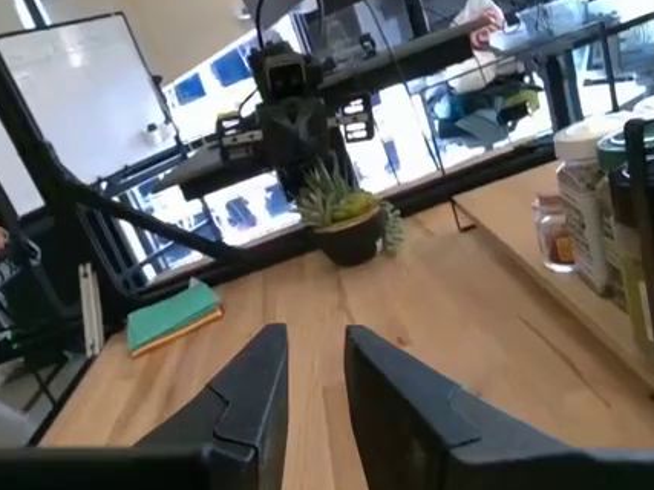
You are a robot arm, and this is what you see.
depth reading for the spot at pixel (218, 296) (cm) = 68.5
distance camera to the spot at pixel (43, 152) (cm) = 68.9
the spot at pixel (98, 138) observed depth (cm) = 305.8
direct distance the spot at pixel (95, 380)–the spot at pixel (8, 348) (cm) = 33.4
camera depth of the spot at pixel (83, 91) (cm) = 299.4
depth to the spot at pixel (8, 348) (cm) = 80.4
camera-to-spot at pixel (14, 92) distance (cm) = 66.6
